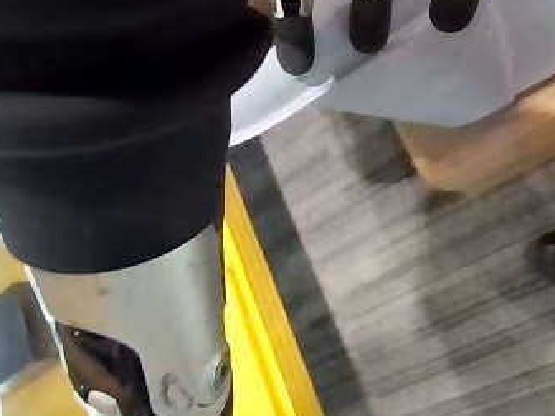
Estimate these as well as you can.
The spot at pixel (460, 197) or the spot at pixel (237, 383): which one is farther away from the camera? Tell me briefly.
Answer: The spot at pixel (460, 197) is further.
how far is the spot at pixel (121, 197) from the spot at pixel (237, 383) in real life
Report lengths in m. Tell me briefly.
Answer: Roughly 0.491 m in a straight line.
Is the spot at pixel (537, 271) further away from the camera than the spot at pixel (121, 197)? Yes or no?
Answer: Yes.
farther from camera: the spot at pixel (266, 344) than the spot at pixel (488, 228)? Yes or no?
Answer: No.
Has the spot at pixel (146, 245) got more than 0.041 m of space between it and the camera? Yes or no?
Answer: Yes.
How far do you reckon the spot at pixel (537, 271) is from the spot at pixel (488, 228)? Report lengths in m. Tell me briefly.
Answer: Roughly 0.070 m in a straight line.
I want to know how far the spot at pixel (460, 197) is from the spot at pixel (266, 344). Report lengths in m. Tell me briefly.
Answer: Best guess: 0.297 m.
